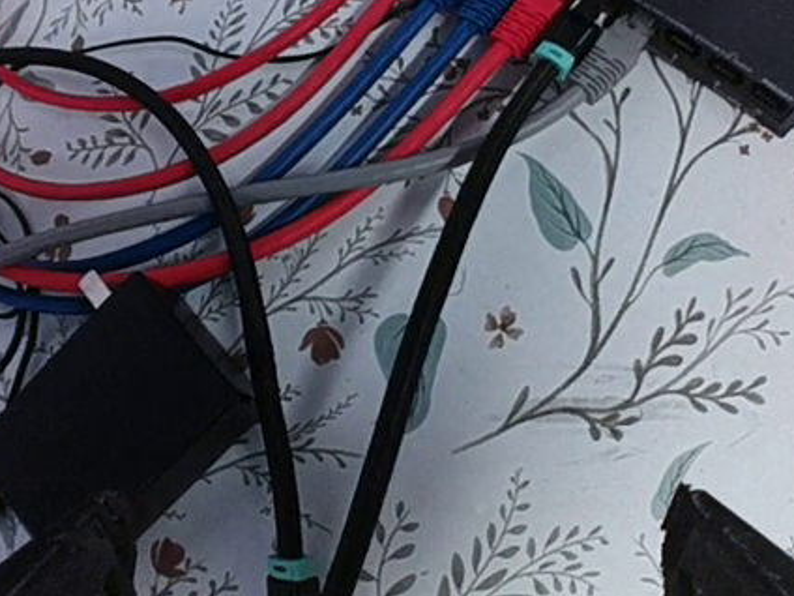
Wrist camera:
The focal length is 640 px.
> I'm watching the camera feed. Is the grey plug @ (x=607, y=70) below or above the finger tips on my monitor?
above
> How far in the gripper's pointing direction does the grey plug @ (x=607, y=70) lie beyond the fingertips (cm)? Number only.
11.6
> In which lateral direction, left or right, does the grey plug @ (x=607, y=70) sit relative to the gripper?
right
